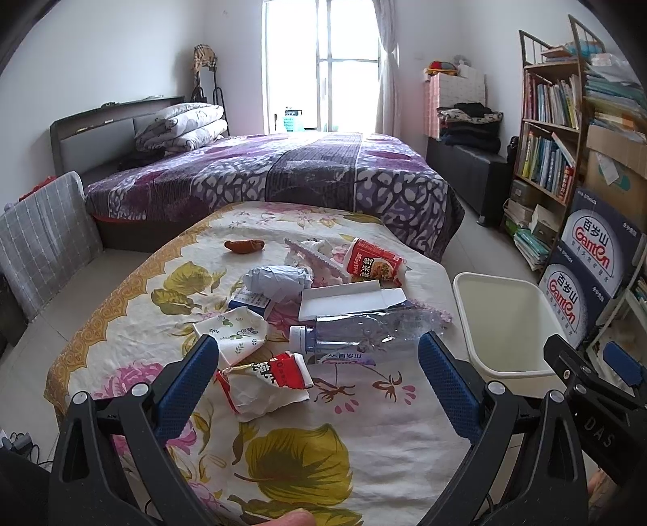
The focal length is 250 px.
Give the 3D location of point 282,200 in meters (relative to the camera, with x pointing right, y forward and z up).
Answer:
(-0.106, 0.700, 0.195)

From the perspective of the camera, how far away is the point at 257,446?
19.0 cm

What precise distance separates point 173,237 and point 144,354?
28.85 inches

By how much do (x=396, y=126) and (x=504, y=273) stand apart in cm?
191.1

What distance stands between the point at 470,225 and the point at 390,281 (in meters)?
1.125

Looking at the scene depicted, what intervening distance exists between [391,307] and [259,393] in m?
0.180

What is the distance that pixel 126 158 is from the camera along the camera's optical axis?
1292 millimetres

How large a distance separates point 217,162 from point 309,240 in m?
0.647

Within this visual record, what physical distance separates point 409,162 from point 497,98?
157.2 centimetres

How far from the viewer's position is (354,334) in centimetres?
25.9

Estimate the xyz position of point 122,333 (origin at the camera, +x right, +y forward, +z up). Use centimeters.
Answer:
(-30.6, 29.1, -10.2)

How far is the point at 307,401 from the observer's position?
0.235m

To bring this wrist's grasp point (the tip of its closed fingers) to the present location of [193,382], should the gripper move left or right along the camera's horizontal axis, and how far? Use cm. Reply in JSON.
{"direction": "left", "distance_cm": 4.9}

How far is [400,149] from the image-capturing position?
104.8 centimetres

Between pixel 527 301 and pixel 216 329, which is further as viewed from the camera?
pixel 527 301

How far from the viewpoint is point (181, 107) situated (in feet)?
4.481

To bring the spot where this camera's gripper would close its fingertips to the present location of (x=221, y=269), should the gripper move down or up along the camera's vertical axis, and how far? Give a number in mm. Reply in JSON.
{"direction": "up", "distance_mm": 33}

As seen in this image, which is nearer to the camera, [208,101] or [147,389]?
[147,389]

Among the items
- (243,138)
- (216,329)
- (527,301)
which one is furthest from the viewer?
(243,138)

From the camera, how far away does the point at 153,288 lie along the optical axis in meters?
0.382

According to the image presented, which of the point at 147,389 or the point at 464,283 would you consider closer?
the point at 147,389

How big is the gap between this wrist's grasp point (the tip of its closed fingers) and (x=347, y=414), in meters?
0.149

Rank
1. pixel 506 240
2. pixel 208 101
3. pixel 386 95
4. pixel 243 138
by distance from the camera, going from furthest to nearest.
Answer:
pixel 208 101, pixel 386 95, pixel 243 138, pixel 506 240

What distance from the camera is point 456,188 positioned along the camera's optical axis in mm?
1519

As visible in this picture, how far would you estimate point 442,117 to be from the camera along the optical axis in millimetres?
1482

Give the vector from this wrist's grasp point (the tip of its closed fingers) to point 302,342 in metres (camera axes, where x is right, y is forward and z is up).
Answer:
(-0.017, 0.129, -0.045)

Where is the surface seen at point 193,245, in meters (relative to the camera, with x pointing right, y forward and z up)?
(-0.279, 0.505, 0.050)
